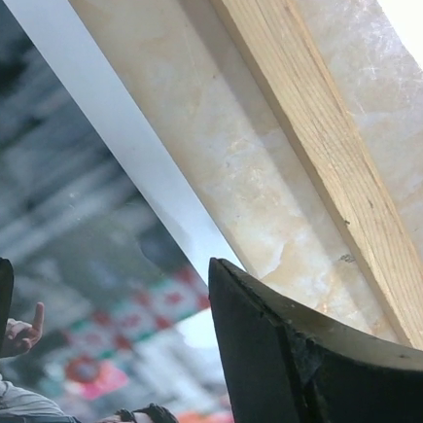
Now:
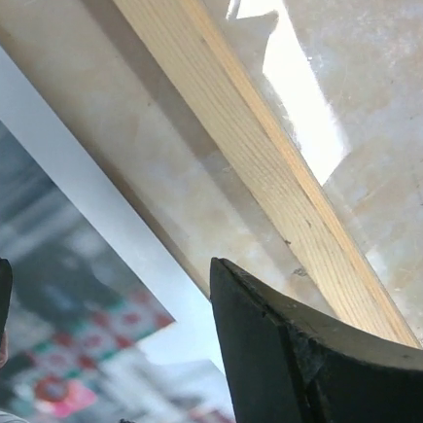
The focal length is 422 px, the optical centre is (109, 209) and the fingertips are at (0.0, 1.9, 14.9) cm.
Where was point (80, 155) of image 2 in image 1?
[141, 126]
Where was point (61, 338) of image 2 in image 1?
[99, 317]
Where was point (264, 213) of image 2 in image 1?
[325, 192]
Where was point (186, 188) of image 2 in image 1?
[243, 165]
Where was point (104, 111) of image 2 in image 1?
[168, 82]
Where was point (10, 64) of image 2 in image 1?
[79, 27]
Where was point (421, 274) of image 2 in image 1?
out of view
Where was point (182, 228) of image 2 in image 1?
[234, 207]
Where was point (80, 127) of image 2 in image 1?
[143, 98]
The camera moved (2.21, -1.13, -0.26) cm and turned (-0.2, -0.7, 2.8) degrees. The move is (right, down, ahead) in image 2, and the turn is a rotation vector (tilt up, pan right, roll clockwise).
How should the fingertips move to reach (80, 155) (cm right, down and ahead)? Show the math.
Match in image 1: (141, 126)
Lens distortion: small
With the camera's turn undone = (141, 126) rotated by (0.2, 0.7, -2.8) degrees = (142, 123)
Shift in x = 142 − 80 = 62 px
Pixels from centre = 142 − 109 = 33 px
Depth = (focal length × move right − pixels from centre × move ahead) / shift = (422 × 2.21 − 33 × (-0.26)) / 62 = (932.62 − (-8.58)) / 62 = 941.2 / 62 = 15.2 cm
Right of the camera = (x − centre x) × depth / focal length = (80 − 109) × 15.2 / 422 = -1.0 cm
Down from the camera = (y − centre y) × depth / focal length = (155 − 209) × 15.2 / 422 = -1.9 cm
From the fingertips = (right, down, depth) − fingertips = (-1.0, -1.9, 15.2) − (0.0, 1.9, 14.9) = (-1.0, -3.8, 0.3) cm
Between the fingers? no
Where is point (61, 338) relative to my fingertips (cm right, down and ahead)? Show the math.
Match in image 1: (99, 317)
Lens distortion: small
With the camera's turn undone = (99, 317) rotated by (0.2, 0.7, -2.8) degrees = (109, 316)
Shift in x = 109 − 61 = 48 px
Pixels from centre = 109 − 109 = 0 px
Depth = (focal length × move right − pixels from centre × move ahead) / shift = (422 × 2.21 − 0 × (-0.26)) / 48 = (932.62 − 0) / 48 = 932.62 / 48 = 19.4 cm
Right of the camera = (x − centre x) × depth / focal length = (61 − 109) × 19.4 / 422 = -2.2 cm
Down from the camera = (y − centre y) × depth / focal length = (338 − 209) × 19.4 / 422 = 5.9 cm
From the fingertips = (right, down, depth) − fingertips = (-2.2, 5.9, 19.4) − (0.0, 1.9, 14.9) = (-2.2, 4.0, 4.5) cm
Between the fingers? no
